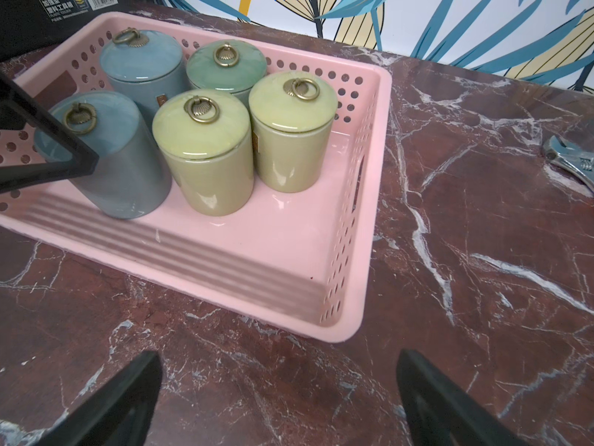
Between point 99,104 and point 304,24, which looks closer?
point 99,104

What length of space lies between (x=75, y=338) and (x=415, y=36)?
0.603 m

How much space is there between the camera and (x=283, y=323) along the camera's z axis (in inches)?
5.55

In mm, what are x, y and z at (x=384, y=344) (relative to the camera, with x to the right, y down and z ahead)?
(73, 96, 221)

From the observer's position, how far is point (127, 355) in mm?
195

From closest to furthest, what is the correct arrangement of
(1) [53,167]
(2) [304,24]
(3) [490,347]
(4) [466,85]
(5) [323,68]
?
(1) [53,167]
(3) [490,347]
(5) [323,68]
(4) [466,85]
(2) [304,24]

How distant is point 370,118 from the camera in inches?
9.84

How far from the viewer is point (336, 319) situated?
0.151 meters

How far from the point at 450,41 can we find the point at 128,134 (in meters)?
0.513

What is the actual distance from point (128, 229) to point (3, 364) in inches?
5.20

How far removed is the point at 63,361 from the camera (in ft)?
0.616

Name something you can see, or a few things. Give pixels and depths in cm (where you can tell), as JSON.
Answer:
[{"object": "pink basket", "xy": [275, 248], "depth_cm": 25.0}, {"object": "orange-handled wrench", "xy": [591, 173]}]

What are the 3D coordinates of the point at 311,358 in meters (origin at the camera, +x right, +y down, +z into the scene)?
(0.011, 0.104, 0.210)

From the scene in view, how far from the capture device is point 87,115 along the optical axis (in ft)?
0.596

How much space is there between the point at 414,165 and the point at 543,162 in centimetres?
16.8

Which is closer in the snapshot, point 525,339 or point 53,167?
point 53,167

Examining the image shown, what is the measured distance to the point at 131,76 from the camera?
0.735 ft

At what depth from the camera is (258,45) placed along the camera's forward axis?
0.271 metres
